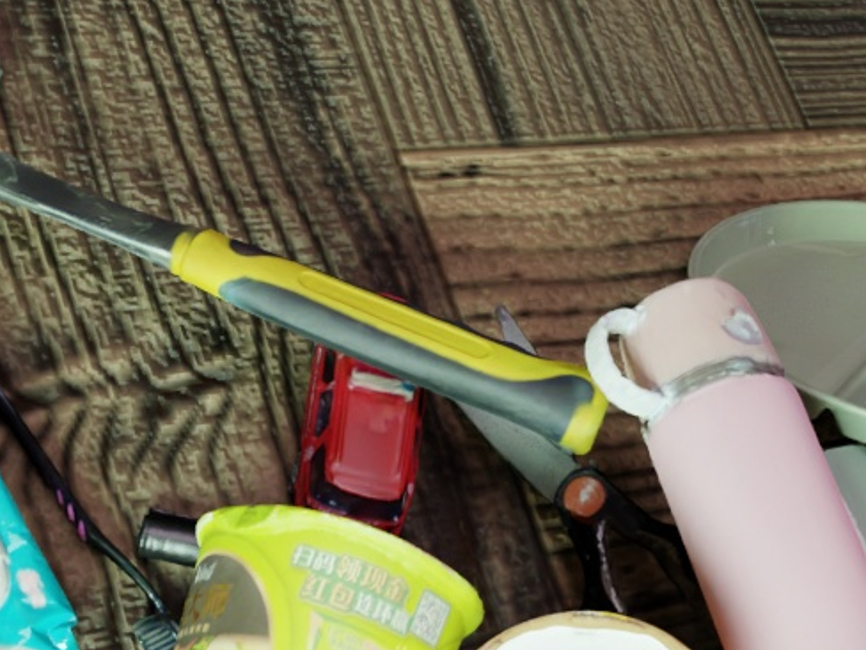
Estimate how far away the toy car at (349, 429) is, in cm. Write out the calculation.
Edges: (372, 366), (350, 519)
Real size ≈ 6.6 cm
Size in pixels = sqrt((372 - 350)^2 + (519 - 366)^2) = 155 px
Focal length ≈ 1630 px
Depth = focal length * real size / size in pixels = 1630 * 6.6 / 155 = 69.4 cm
